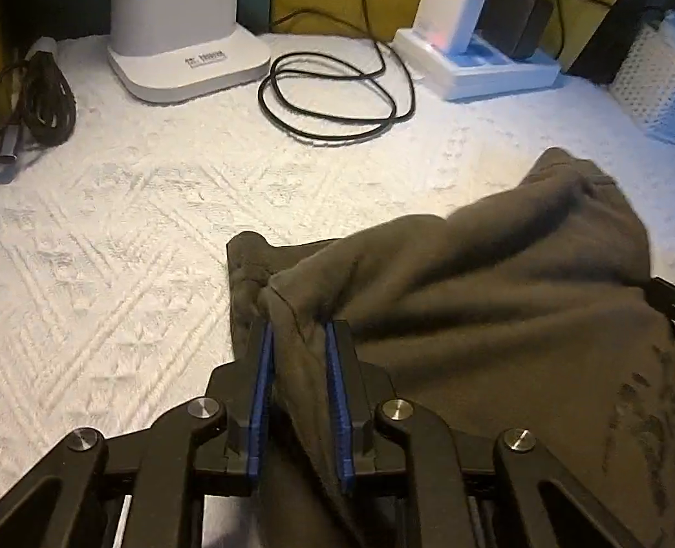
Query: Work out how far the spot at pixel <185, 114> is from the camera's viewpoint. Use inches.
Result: approx. 7.9 in
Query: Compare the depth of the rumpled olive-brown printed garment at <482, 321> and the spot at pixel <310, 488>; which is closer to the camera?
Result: the spot at pixel <310, 488>
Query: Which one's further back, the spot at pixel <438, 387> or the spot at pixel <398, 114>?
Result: the spot at pixel <398, 114>
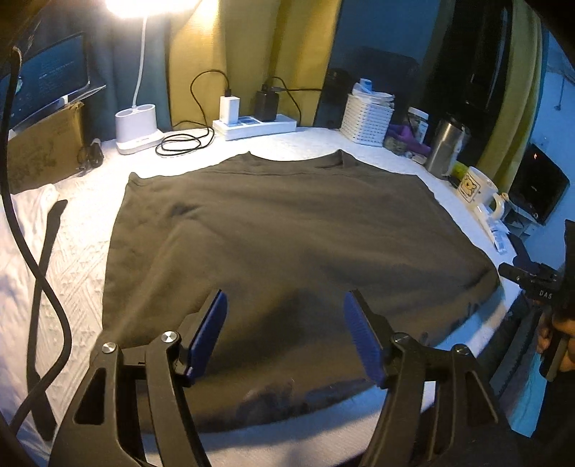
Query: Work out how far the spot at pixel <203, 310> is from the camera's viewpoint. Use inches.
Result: approx. 3.6 in
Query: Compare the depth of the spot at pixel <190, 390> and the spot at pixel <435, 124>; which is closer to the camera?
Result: the spot at pixel <190, 390>
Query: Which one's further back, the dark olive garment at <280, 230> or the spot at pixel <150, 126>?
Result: the spot at pixel <150, 126>
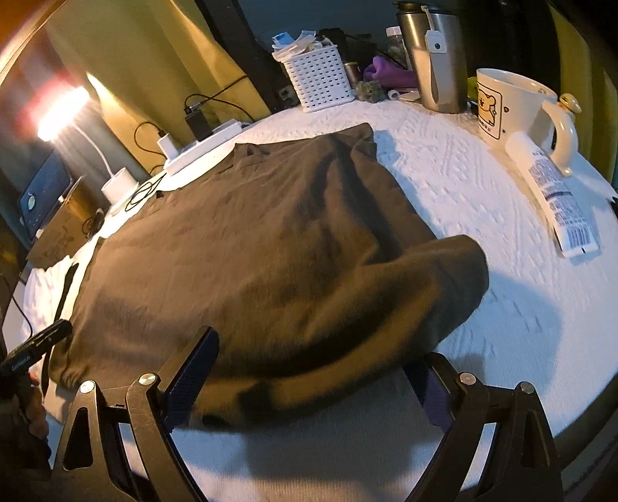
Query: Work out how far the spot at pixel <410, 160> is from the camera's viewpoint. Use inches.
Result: approx. 7.7 in
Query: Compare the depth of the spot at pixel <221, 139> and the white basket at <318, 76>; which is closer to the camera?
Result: the white basket at <318, 76>
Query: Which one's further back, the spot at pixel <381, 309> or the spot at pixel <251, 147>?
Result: the spot at pixel <251, 147>
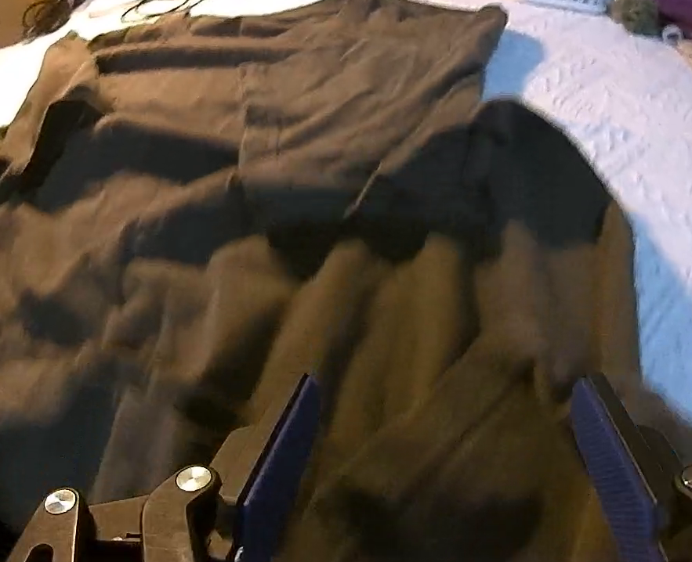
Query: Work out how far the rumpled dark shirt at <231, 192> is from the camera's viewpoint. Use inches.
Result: approx. 8.5 in
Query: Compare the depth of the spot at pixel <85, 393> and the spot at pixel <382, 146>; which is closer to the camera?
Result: the spot at pixel <85, 393>
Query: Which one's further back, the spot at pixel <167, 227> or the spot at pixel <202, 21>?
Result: the spot at pixel <202, 21>
